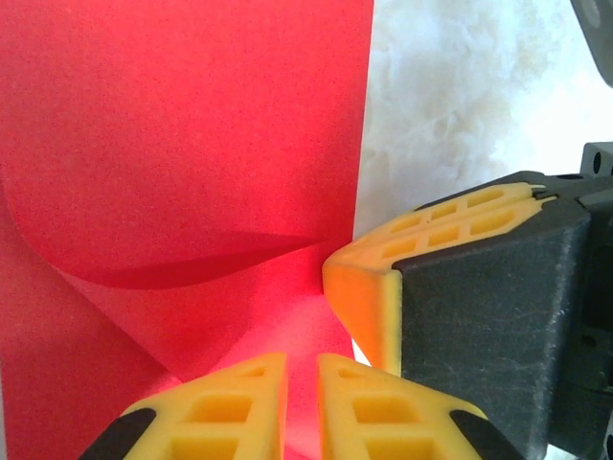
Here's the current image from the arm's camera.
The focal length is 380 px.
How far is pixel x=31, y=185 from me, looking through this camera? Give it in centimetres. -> 7.4 cm
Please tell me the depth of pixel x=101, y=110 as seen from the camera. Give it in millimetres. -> 80 mm
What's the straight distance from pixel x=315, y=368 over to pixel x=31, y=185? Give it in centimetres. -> 9.7 cm
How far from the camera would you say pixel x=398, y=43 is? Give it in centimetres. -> 12.7 cm
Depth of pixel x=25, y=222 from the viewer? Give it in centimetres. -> 7.4 cm
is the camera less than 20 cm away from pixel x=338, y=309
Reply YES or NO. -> YES
